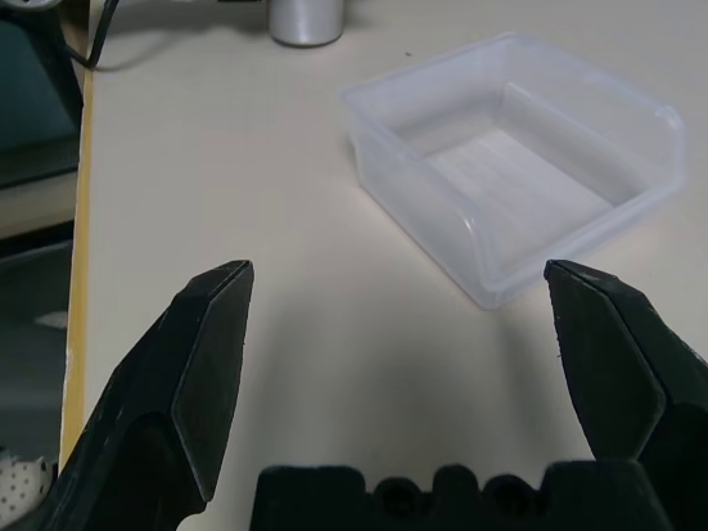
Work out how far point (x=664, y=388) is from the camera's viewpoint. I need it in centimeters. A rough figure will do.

8

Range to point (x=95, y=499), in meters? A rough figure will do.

0.06

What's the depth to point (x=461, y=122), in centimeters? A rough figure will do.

26

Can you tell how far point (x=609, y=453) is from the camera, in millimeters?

92

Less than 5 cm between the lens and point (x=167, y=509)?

No.

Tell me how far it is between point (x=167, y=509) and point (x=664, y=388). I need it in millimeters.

80

